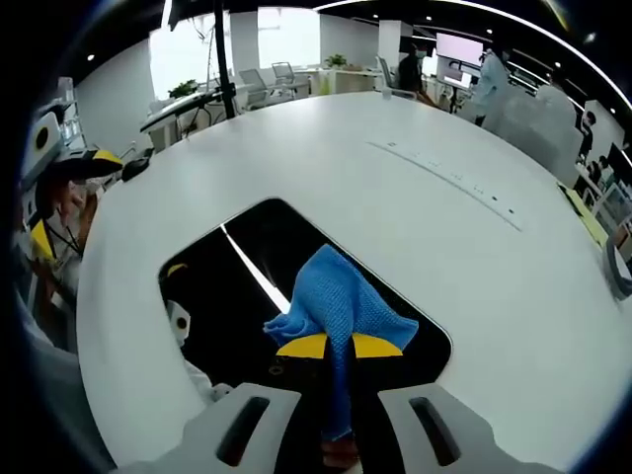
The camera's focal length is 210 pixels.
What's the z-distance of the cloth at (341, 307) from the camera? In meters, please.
I'd estimate 0.114 meters.
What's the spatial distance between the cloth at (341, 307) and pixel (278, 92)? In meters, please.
The distance is about 4.103 meters.
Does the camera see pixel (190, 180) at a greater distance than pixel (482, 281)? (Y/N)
Y
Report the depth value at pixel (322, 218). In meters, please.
0.211 meters or so.
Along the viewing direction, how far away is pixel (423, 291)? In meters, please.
About 0.155 meters from the camera.
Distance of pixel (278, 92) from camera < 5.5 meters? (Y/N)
Y
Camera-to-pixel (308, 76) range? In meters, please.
Depth: 3.316 meters.
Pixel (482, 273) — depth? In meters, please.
Close to 0.163 meters.
